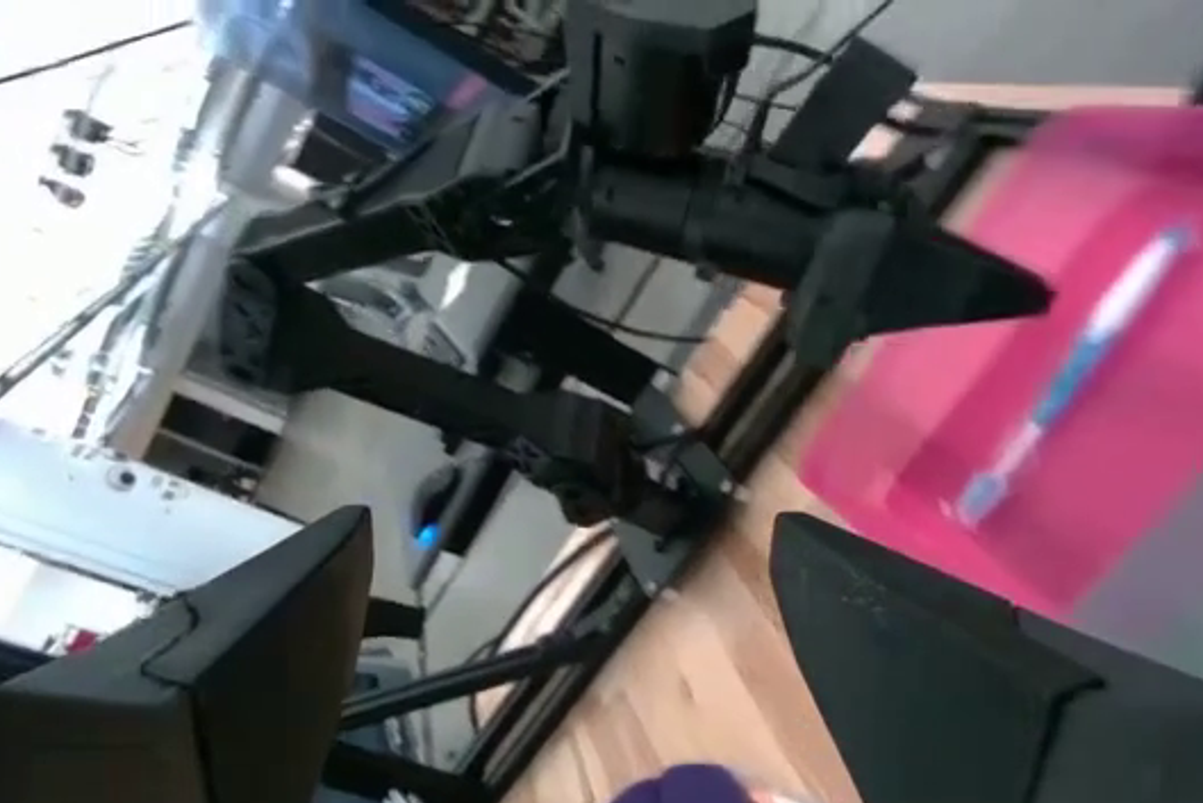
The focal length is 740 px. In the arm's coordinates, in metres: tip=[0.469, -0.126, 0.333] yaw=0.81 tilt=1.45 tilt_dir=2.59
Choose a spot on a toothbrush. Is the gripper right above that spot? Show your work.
Toothbrush: at (1113, 315)
Going straight down, the gripper lands: right of the picture
Offset right in the picture ≈ 0.081 m (measured in the arm's xy plane; from this camera angle, the point appears left of the landing spot)
Offset up in the picture ≈ 0.276 m
Picture right, in the arm's axes = (cos(yaw), sin(yaw)) = (cos(0.81), sin(0.81)) = (0.689, 0.724)
Picture up, in the arm's axes = (-sin(yaw), cos(yaw)) = (-0.724, 0.689)
Move = offset right × picture right + offset up × picture up = 0.081 × (0.689, 0.724) + 0.276 × (-0.724, 0.689) = (-0.144, 0.249) m
New position = tip + move = (0.469, -0.126) + (-0.144, 0.249) = (0.325, 0.123) m
Distance to move = √((-0.144)² + 0.249²) = 0.288 m
Lined up (within 0.02 m)? 0.288 ≥ 0.02, so no
